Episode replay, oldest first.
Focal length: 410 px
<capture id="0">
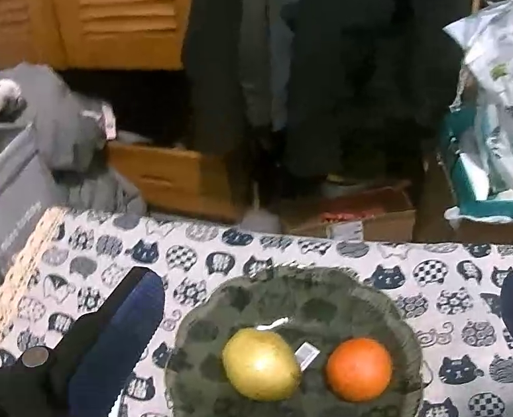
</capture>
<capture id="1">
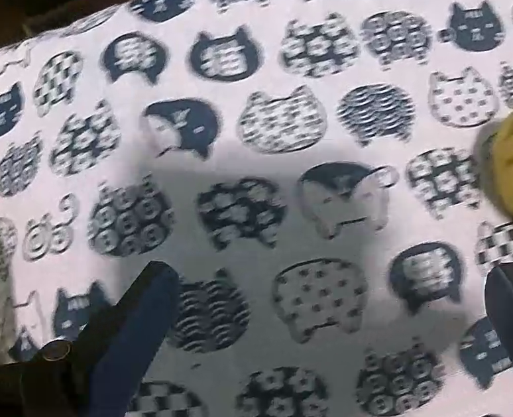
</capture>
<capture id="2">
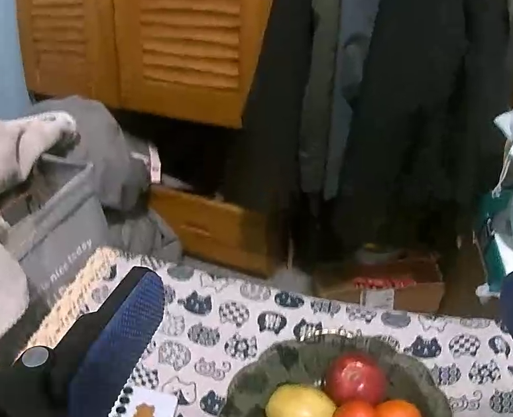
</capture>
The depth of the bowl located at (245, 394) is 45.8 cm.
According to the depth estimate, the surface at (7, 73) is 96.5 cm from the camera.
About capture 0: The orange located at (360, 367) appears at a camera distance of 35.0 cm.
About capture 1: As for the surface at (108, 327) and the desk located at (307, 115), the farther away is the desk located at (307, 115).
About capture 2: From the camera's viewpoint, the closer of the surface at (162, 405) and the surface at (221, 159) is the surface at (162, 405).
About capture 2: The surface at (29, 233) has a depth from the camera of 49.9 cm.
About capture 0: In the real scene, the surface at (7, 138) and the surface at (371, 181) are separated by 78.3 cm, point to point.
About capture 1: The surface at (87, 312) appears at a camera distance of 16.6 cm.
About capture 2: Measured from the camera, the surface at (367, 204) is 67.9 cm away.
